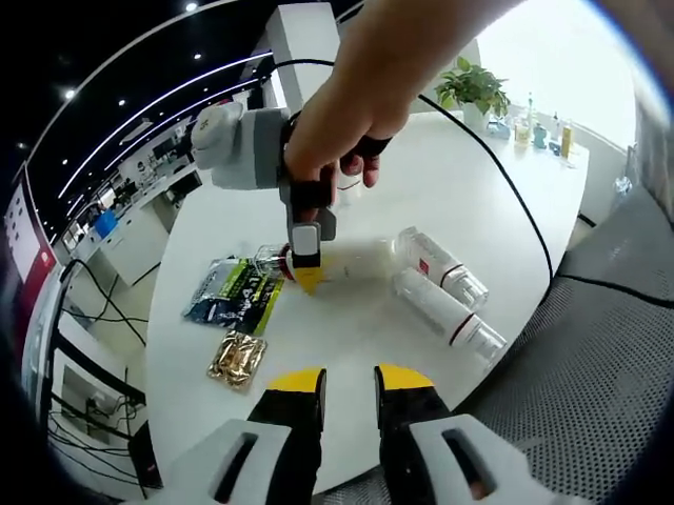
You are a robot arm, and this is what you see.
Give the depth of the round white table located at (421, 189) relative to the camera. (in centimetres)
37.0
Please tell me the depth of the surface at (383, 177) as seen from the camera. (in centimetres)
43.5
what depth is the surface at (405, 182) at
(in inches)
15.8
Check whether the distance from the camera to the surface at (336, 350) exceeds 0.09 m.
yes
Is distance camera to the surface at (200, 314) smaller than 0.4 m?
yes
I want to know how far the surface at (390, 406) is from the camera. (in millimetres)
71
